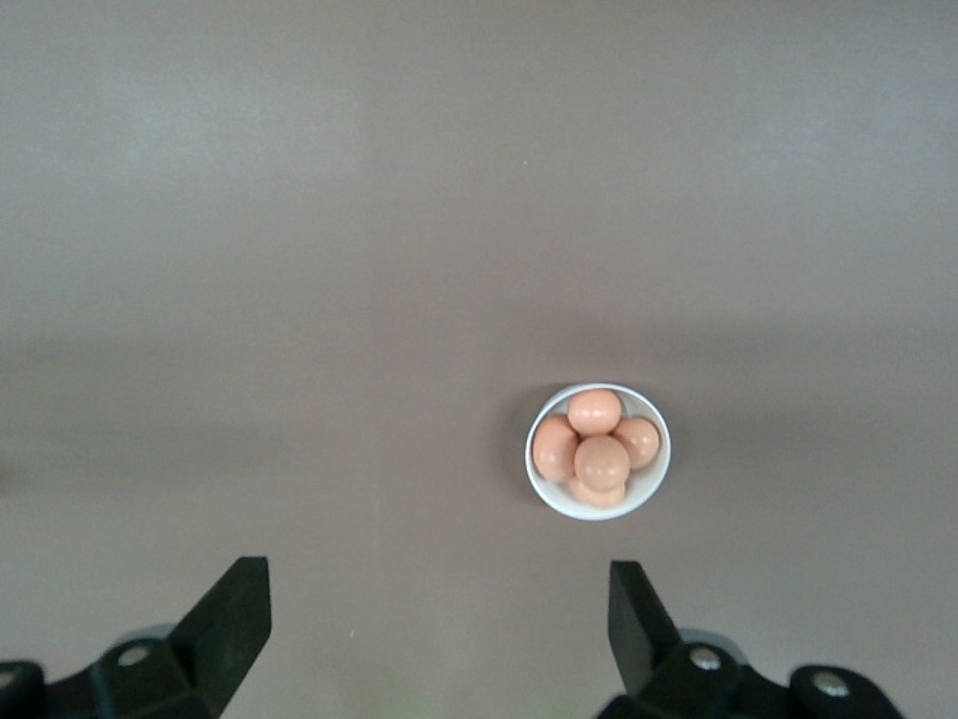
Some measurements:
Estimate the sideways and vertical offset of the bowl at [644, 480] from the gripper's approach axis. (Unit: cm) 14.9cm right, then 7.6cm down.
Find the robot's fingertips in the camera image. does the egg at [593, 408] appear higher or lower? Higher.
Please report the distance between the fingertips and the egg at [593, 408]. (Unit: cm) 31.1cm.
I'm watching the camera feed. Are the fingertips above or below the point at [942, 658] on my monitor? Above.
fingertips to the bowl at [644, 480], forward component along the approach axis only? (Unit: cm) 31.3cm.
